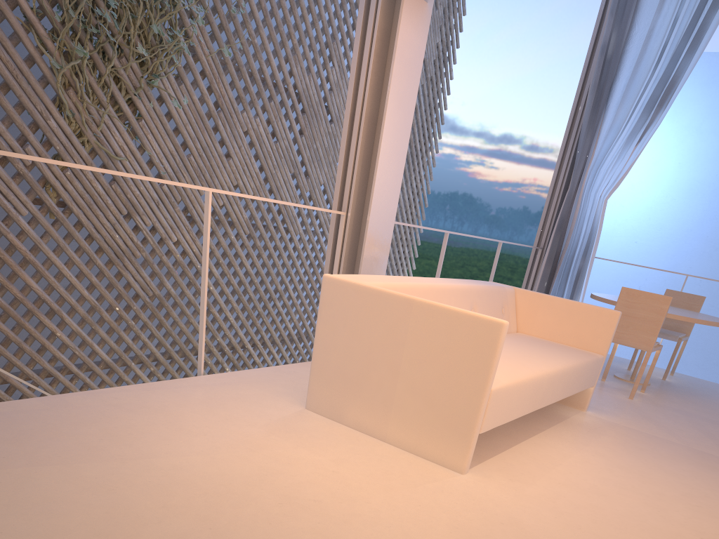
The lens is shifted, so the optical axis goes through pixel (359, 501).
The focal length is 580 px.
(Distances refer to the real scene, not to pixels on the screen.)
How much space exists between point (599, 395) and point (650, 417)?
256mm

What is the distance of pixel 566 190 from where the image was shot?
3222mm

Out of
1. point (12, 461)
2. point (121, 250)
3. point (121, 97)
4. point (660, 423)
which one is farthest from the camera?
point (121, 250)

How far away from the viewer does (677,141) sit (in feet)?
25.6

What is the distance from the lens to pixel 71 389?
2939 mm

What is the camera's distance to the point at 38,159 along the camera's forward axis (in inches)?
45.2

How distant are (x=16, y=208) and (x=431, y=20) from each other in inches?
150

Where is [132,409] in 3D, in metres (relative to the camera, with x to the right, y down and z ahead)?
(-0.53, -0.22, 1.35)

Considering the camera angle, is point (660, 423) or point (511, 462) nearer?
point (511, 462)

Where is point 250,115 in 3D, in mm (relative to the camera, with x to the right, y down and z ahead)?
(-621, -2199, 3288)

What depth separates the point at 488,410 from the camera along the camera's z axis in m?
1.30

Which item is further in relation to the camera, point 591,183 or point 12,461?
point 591,183

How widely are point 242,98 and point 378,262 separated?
1995 millimetres

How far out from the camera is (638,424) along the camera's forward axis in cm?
204

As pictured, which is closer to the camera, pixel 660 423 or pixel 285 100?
pixel 660 423

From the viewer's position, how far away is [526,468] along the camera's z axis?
145 cm

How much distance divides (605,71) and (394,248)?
264 centimetres

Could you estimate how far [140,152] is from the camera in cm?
286

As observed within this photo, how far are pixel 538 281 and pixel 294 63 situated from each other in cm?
196

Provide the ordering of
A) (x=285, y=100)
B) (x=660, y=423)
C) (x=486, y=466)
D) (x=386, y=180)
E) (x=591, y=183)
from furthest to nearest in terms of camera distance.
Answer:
(x=285, y=100)
(x=591, y=183)
(x=660, y=423)
(x=386, y=180)
(x=486, y=466)

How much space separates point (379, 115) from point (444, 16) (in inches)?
155

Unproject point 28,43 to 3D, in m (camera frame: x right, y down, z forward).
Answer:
(-1.28, -1.77, 2.24)

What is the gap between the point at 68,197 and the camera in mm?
2576
